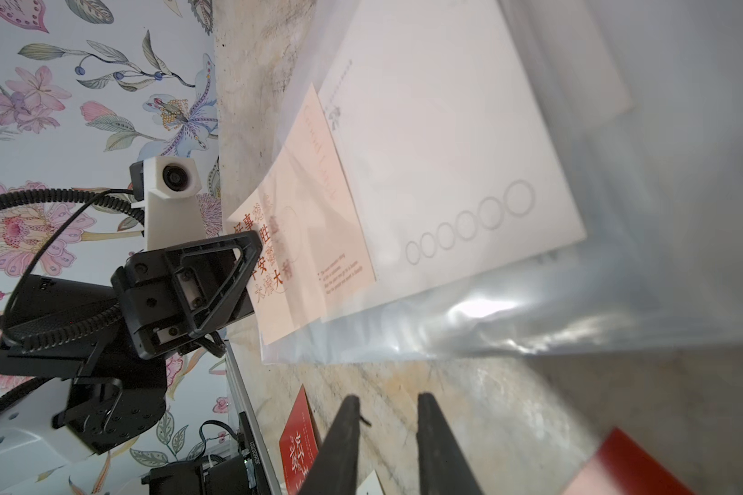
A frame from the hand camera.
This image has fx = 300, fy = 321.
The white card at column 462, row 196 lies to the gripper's right.
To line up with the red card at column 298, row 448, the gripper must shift left.
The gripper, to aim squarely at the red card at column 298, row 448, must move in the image down.
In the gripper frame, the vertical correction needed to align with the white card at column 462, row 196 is 0.058 metres up.
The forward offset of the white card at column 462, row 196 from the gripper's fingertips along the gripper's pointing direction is 0.027 metres.
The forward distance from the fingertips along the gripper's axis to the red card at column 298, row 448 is 0.117 metres.
